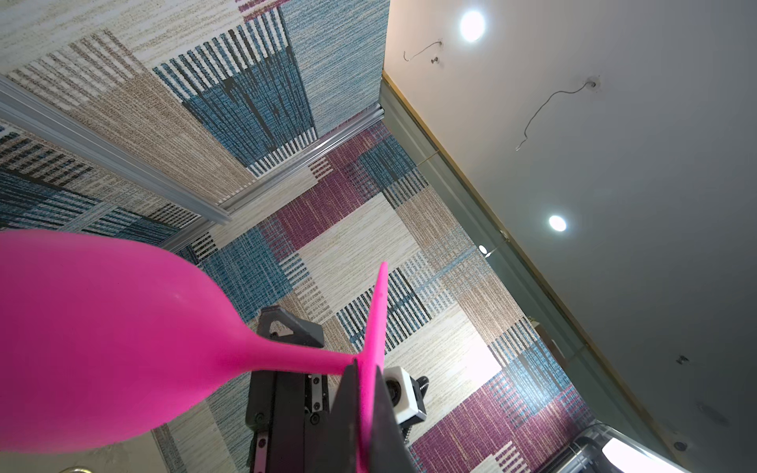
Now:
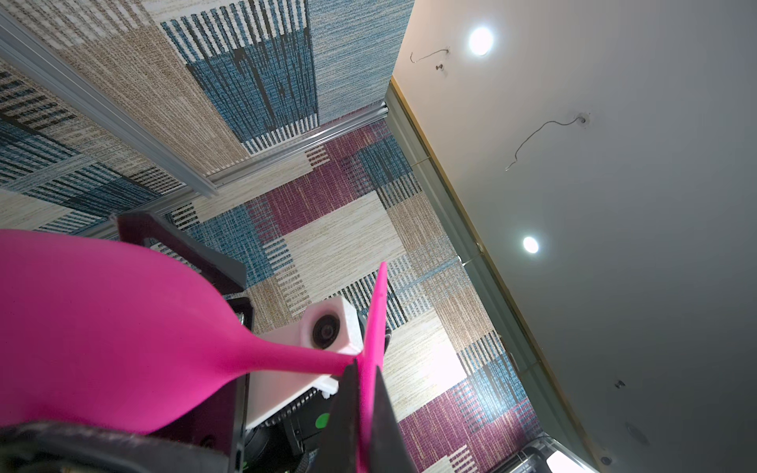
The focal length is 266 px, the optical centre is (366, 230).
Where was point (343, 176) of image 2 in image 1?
[348, 183]
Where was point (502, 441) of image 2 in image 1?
[550, 434]
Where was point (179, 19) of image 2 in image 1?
[168, 62]
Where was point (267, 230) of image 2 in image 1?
[281, 247]
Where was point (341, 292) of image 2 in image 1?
[360, 298]
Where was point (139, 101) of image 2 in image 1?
[146, 145]
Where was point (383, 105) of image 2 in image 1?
[379, 107]
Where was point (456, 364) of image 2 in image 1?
[489, 357]
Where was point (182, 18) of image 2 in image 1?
[171, 60]
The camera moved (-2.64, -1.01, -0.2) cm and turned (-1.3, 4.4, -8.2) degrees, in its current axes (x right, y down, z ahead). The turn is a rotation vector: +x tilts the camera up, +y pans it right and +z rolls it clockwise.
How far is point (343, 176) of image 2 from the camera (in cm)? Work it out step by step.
Match in image 1: (348, 183)
Lens distortion: small
Corrected for the turn = (348, 183) rotated by (1.3, -4.4, 8.2) degrees = (335, 173)
Disparity in x = 335 - 343 = -8 px, too small to triangulate
Depth by eye ≈ 82.3 cm
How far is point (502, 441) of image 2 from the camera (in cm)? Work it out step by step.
Match in image 1: (550, 434)
Lens distortion: small, but non-square pixels can throw off triangulation
Depth by eye ≈ 72.8 cm
